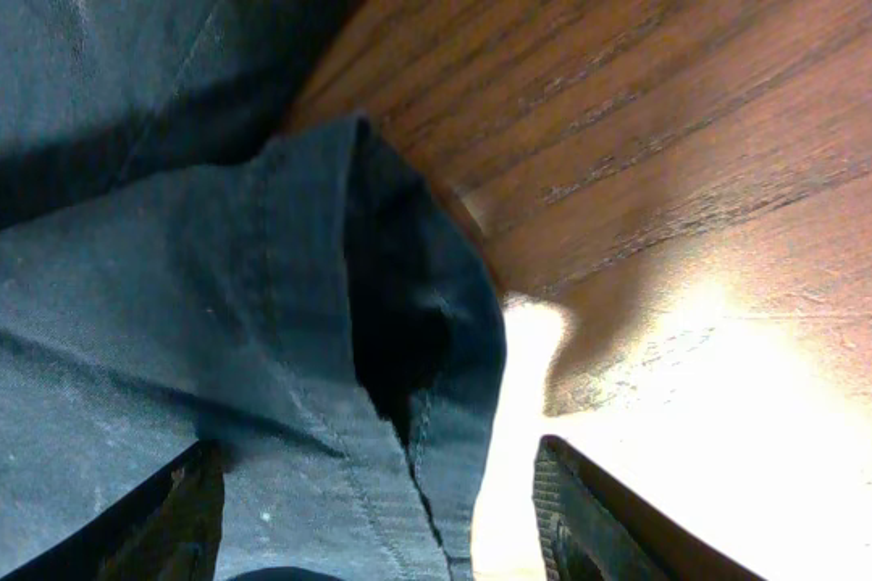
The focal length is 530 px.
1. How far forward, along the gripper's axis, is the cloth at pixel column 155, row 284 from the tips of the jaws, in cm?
The remaining forward travel before the fingers are even with the cloth at pixel column 155, row 284 is 1.8 cm.
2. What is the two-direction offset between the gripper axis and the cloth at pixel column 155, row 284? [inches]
Aligning the claw with the cloth at pixel column 155, row 284 in the end effector's frame takes 1.6 in to the left and 1.2 in up.
